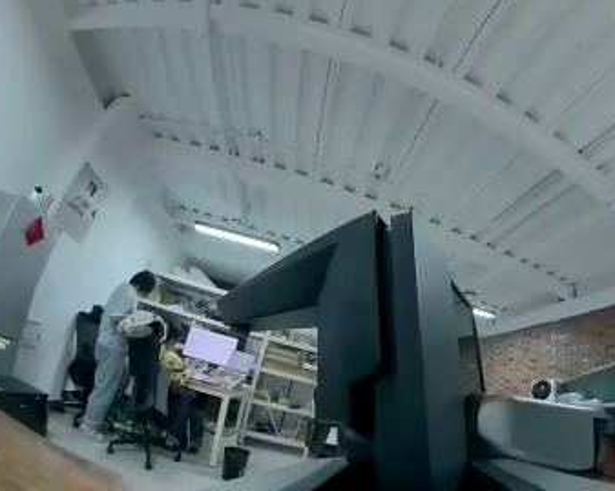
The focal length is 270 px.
The z-distance from the camera to the surface at <482, 112> is 133 cm.
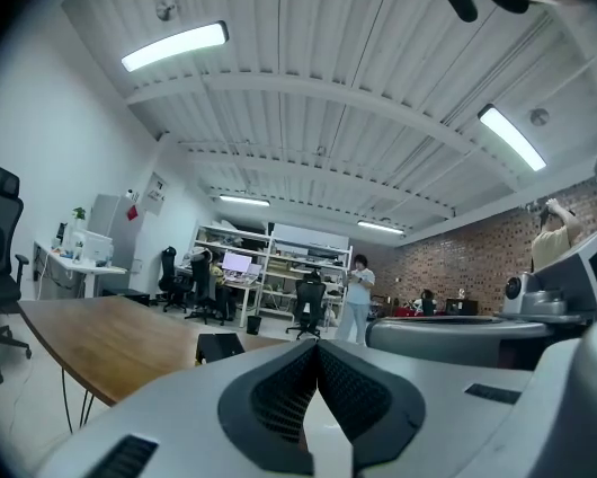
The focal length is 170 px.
The z-distance from the camera to the surface at <242, 183> is 332 cm.
